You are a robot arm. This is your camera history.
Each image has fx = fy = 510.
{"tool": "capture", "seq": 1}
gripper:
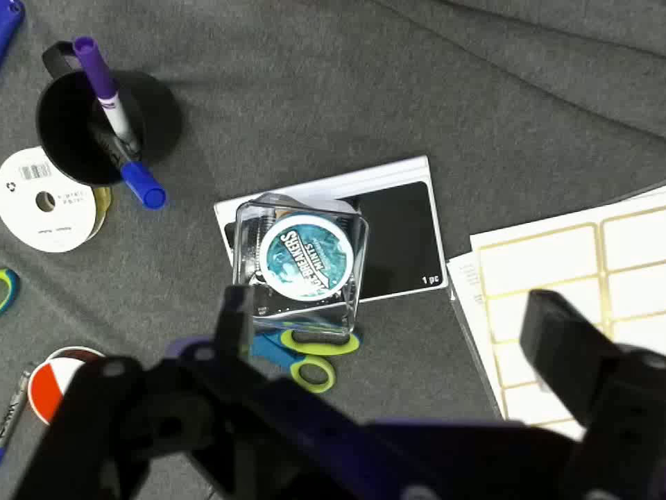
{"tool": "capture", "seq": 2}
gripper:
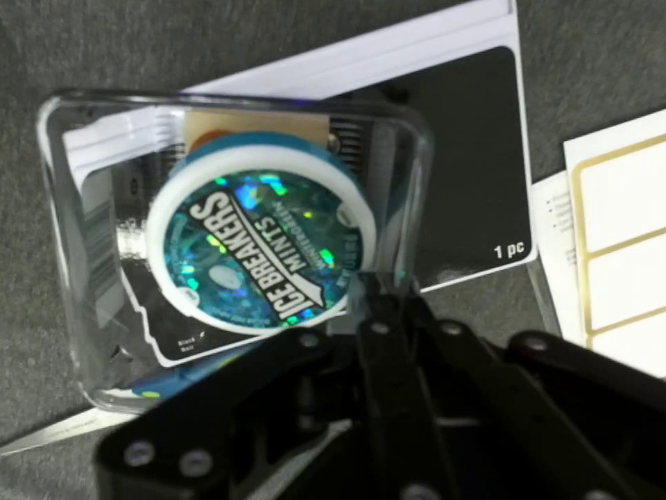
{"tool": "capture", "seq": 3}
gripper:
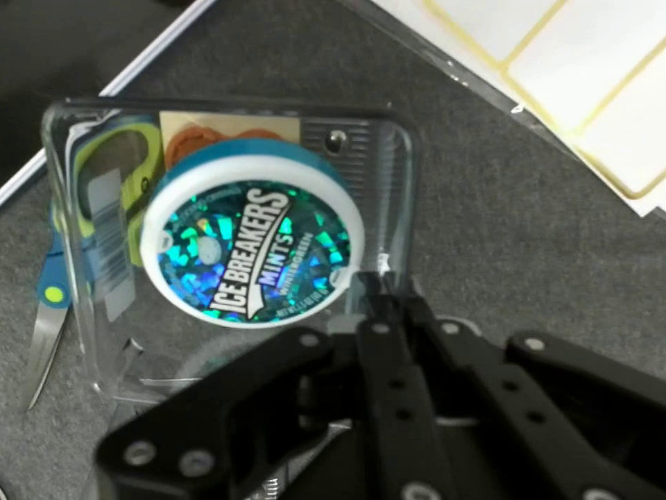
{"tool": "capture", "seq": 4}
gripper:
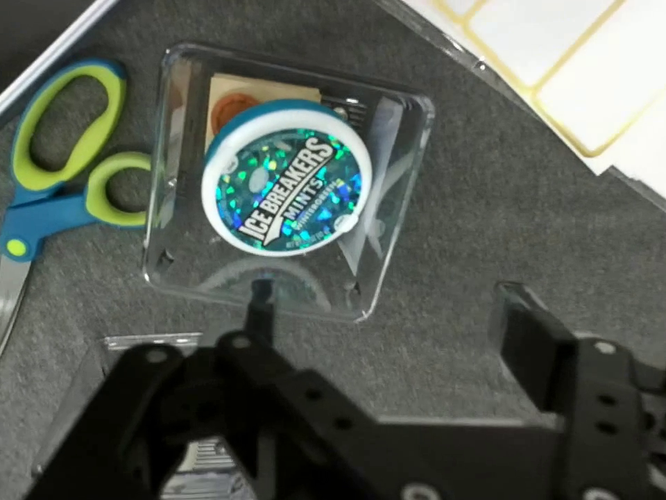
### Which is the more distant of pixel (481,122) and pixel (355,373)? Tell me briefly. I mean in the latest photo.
Farther: pixel (355,373)

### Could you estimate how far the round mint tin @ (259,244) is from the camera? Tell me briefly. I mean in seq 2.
Looks like 6.5 inches.

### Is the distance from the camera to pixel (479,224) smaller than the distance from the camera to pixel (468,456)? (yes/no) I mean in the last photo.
No.

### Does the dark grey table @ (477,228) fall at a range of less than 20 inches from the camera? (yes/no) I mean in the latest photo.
Yes.

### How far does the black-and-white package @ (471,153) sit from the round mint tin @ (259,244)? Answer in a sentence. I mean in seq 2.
It's about 5.0 inches.

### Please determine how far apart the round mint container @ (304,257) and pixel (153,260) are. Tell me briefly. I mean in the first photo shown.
Approximately 7.2 inches.

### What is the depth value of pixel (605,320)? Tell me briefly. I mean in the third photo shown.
Close to 12.3 inches.

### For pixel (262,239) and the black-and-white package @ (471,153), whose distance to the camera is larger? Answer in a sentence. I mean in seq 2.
The black-and-white package @ (471,153) is the more distant one.

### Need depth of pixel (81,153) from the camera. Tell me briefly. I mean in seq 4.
Maybe 10.0 inches.

